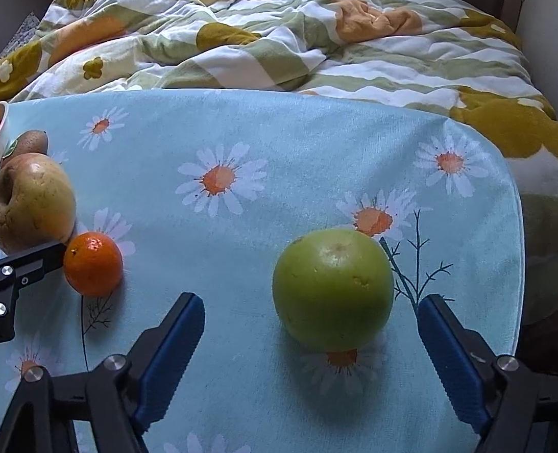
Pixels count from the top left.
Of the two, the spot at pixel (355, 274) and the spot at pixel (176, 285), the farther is the spot at pixel (176, 285).
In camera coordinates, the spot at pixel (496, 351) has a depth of 0.100 m.
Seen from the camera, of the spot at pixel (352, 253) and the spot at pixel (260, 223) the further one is the spot at pixel (260, 223).
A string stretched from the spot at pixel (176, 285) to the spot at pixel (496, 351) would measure 0.161 m.
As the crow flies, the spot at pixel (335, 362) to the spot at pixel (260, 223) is 0.086 m.
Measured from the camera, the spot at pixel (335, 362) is 0.137 m away.
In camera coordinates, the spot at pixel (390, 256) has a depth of 0.160 m.
